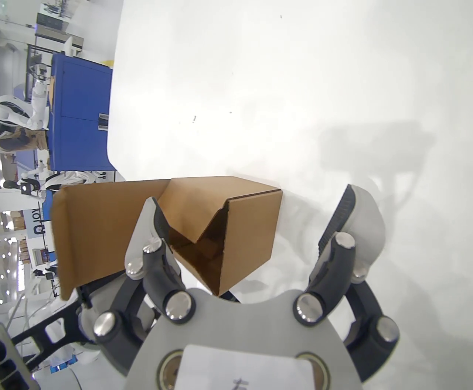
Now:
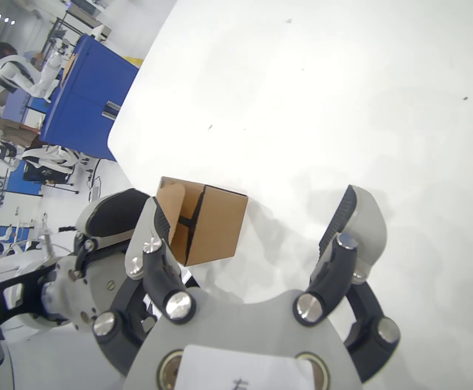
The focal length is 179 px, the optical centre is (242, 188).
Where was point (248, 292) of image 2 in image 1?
[278, 288]
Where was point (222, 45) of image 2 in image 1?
[185, 13]
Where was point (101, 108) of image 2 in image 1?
[96, 122]
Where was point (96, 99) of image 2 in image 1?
[87, 114]
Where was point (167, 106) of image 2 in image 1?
[149, 104]
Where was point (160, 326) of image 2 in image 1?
on the gripper
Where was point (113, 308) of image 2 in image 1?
on the gripper
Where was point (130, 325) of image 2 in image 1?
on the gripper
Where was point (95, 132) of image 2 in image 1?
[98, 147]
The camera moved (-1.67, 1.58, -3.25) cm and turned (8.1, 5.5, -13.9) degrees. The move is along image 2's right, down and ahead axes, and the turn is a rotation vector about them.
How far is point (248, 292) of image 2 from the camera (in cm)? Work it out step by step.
Same point in image 1: (278, 288)
Lens distortion: small
Corrected for the turn = (278, 288) rotated by (-8.1, -5.5, 13.9) degrees = (233, 327)
Shift in y = 327 − 292 = 35 px
Pixels from centre = 327 − 188 = 139 px
Depth = (focal length × move down − pixels from centre × move ahead) / shift = (179 × 1.58 − 139 × (-3.25)) / 35 = (282.82 − (-451.75)) / 35 = 734.57 / 35 = 21.0 cm
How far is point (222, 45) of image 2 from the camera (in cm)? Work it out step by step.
Same point in image 1: (185, 13)
Lens distortion: too large to triangulate
Depth by eye ≈ 35.0 cm
